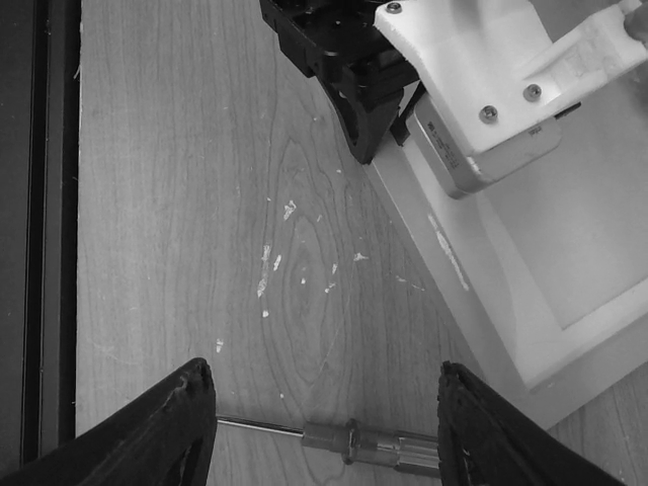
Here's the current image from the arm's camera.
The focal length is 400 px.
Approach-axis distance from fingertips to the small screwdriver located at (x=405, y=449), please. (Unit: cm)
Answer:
7.2
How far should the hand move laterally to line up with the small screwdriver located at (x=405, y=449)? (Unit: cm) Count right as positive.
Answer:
+4.3
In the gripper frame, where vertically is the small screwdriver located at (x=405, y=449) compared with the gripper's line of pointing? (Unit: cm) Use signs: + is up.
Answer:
-13.1
